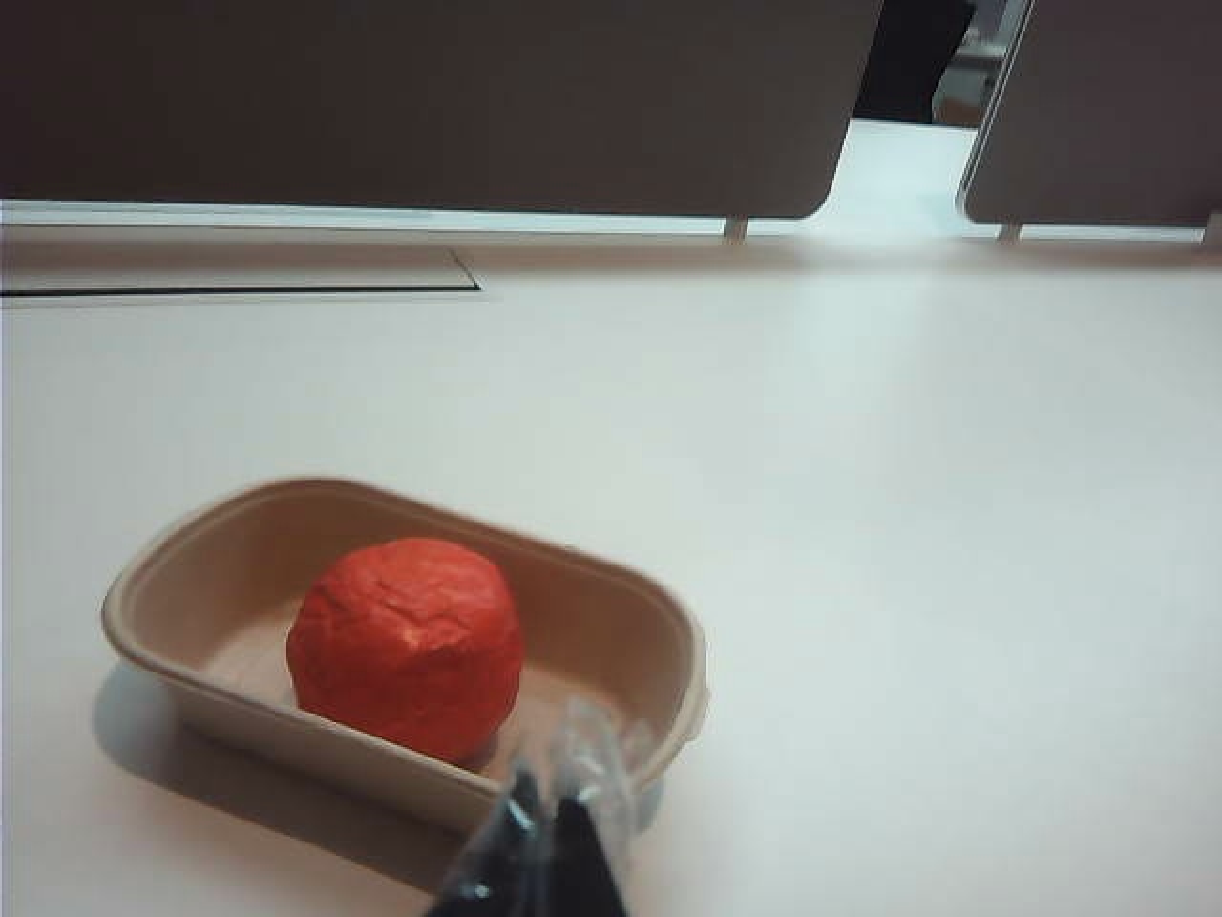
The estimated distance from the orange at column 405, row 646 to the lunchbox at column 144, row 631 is 9.2 cm.
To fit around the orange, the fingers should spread 7.2 cm.
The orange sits 25.1 cm from the camera.
